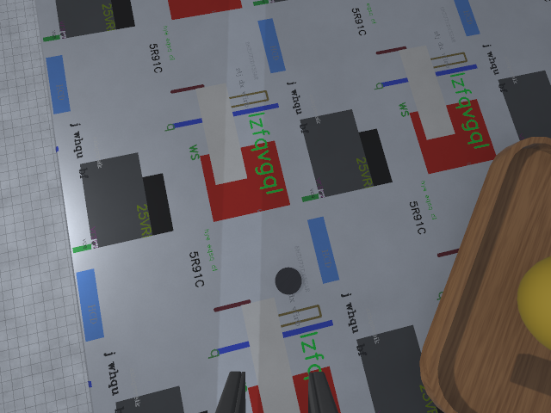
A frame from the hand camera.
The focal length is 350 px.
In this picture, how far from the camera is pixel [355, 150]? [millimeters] 259
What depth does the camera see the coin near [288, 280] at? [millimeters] 239
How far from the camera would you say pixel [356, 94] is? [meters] 0.267
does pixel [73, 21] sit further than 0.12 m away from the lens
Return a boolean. True
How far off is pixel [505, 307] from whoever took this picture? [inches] 9.5
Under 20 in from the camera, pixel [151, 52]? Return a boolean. True
